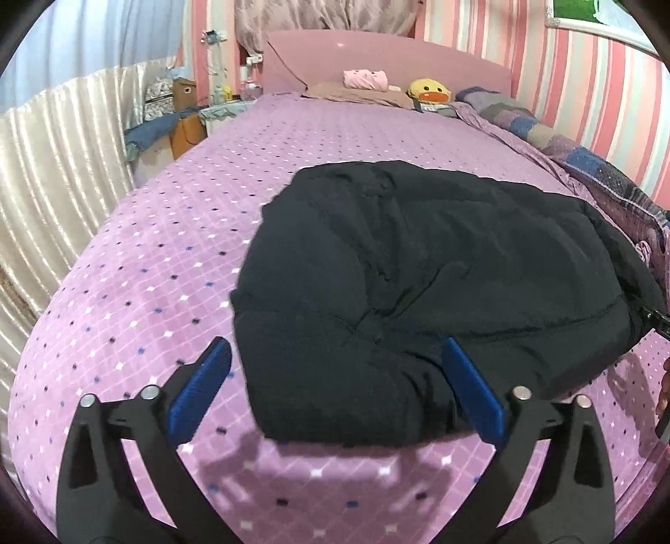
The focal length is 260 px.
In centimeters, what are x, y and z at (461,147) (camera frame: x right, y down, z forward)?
(46.3, -44.5, 78.5)

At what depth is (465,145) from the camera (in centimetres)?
81.2

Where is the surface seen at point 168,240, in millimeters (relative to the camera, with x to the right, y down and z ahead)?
(-251, -43, 331)

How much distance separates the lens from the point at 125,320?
22.6cm

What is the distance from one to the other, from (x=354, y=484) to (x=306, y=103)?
146.2 cm

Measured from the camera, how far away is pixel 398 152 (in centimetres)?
64.5

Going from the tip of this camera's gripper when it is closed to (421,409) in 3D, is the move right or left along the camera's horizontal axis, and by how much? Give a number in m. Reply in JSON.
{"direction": "right", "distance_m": 0.053}

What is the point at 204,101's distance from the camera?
64.22 inches

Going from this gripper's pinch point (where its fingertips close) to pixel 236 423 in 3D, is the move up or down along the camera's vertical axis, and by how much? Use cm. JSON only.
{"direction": "down", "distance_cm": 9.1}

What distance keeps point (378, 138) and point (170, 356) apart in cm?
78.1

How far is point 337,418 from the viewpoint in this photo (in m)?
0.126

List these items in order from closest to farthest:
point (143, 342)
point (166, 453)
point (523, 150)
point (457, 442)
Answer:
1. point (166, 453)
2. point (457, 442)
3. point (143, 342)
4. point (523, 150)

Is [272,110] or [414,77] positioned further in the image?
[414,77]

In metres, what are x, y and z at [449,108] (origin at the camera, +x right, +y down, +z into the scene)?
(0.738, -1.033, 1.300)

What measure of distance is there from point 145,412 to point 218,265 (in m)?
0.267

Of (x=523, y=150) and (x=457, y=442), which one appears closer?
(x=457, y=442)

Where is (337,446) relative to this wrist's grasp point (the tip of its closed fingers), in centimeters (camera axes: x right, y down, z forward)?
(0.2, 10.2, 3.3)

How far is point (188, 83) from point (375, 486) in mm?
2411

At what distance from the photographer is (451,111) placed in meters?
1.292

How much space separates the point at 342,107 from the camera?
44.49 inches

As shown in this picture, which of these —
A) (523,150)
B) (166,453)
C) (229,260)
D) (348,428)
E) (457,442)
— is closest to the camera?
(166,453)

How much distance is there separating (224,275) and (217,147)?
550mm

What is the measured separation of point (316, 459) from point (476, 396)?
0.142 m

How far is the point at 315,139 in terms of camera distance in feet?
2.263

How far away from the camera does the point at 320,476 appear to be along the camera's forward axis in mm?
145

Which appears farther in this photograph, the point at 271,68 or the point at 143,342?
the point at 271,68

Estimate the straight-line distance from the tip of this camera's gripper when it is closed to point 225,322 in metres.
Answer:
0.162
